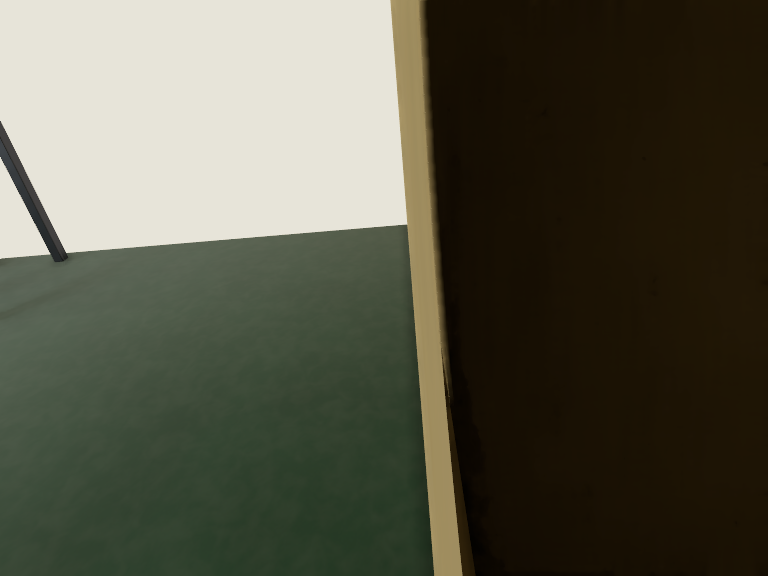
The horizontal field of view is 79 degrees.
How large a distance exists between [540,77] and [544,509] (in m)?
0.248

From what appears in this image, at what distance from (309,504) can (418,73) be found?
102.7cm

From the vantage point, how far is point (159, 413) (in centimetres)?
120.2

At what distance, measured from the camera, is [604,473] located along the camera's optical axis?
7.26 inches

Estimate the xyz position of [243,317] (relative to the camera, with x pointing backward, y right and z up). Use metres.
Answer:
(-1.565, -0.476, -0.100)

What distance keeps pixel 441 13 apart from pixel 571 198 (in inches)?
22.62

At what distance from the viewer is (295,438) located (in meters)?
1.086

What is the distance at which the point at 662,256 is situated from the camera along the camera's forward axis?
0.427ft

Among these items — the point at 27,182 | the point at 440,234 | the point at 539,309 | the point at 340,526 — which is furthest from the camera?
the point at 27,182

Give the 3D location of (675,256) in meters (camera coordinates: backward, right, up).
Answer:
(-0.124, 0.078, 0.008)

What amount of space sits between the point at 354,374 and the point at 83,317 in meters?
1.093

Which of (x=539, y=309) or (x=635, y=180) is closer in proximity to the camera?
(x=635, y=180)

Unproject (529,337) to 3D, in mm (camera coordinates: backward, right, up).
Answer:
(-289, 91, -31)

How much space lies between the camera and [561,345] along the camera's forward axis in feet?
0.744

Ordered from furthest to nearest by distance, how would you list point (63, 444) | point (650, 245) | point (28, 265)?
point (28, 265) > point (63, 444) > point (650, 245)

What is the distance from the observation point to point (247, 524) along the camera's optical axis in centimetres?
90.9

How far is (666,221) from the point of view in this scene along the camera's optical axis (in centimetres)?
12.7

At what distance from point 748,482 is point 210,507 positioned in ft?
3.402

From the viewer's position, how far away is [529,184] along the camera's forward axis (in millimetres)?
263

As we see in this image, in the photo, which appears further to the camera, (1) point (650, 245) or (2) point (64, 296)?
(2) point (64, 296)

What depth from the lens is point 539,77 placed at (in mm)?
229

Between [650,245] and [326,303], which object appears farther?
[326,303]

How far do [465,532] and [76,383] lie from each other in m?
1.168
